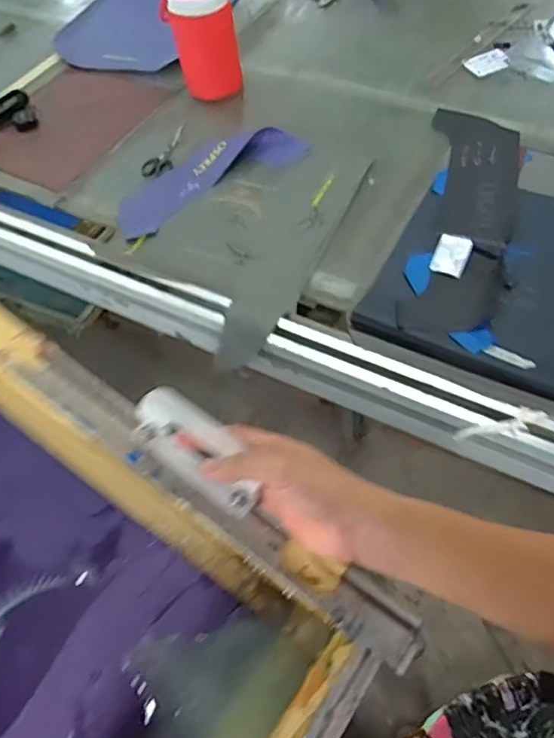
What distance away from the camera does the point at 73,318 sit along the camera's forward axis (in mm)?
1815

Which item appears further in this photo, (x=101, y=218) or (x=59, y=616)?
(x=101, y=218)

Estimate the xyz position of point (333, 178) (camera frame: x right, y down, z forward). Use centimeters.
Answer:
(11.3, -38.1, 111.6)

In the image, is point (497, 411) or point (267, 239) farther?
point (267, 239)

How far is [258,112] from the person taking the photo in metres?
1.279

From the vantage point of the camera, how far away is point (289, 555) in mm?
451

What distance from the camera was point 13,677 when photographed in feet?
1.485

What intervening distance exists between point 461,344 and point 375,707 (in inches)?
36.64

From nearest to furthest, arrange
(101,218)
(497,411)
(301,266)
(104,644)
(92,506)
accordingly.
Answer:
(104,644)
(92,506)
(497,411)
(301,266)
(101,218)

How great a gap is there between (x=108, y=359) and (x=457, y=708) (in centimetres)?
155.2

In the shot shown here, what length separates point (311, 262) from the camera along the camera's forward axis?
101.3 centimetres

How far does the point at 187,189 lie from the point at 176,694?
94.0cm

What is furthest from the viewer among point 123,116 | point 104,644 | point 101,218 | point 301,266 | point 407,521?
point 123,116

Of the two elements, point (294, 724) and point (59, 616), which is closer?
point (294, 724)

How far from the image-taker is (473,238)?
98.4 cm

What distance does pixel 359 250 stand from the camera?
1017 millimetres

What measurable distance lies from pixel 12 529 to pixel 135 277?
0.571 meters

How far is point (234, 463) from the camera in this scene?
42.5 centimetres

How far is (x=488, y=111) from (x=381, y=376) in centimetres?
79.9

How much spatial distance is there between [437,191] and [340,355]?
43.6cm

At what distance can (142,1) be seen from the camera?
1.540 m

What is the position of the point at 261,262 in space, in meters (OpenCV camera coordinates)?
(-0.027, -0.194, 1.029)

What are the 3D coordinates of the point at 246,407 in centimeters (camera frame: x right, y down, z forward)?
(-8.9, 11.4, 176.7)
